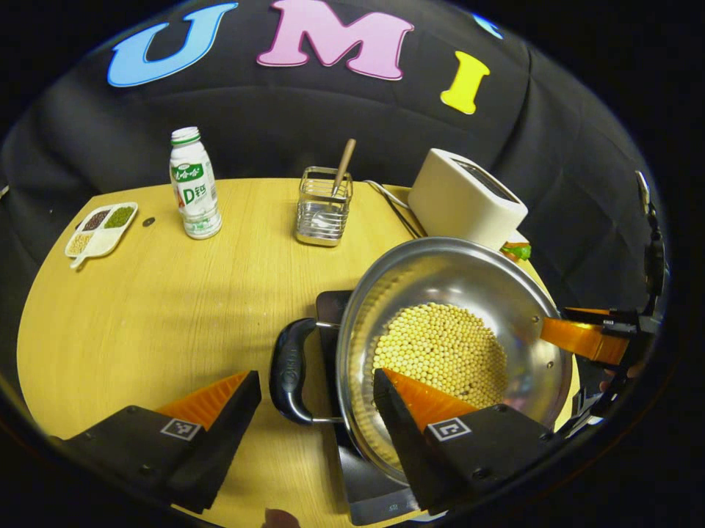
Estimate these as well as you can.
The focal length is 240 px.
> which one closer to camera, the spot at (x=205, y=270) or the spot at (x=445, y=257)?
The spot at (x=445, y=257) is closer.
> how far away is the spot at (x=375, y=187) from the camera in this shot
[millimeters]
Roughly 575 millimeters from the viewpoint.
> How much distance lies between the spot at (x=205, y=270) and the spot at (x=398, y=97), point to point? [millimeters]
About 641 millimeters.
> How far off is the spot at (x=398, y=97) from whoever took this picture? [millimeters]
466 millimeters.
> Length of the straight line joining the spot at (x=142, y=303) and the spot at (x=375, y=187)? [millimeters]
It comes to 572 millimeters.
> Of the two, the spot at (x=142, y=303) and the spot at (x=147, y=355), which one is farther back?
Farther: the spot at (x=142, y=303)
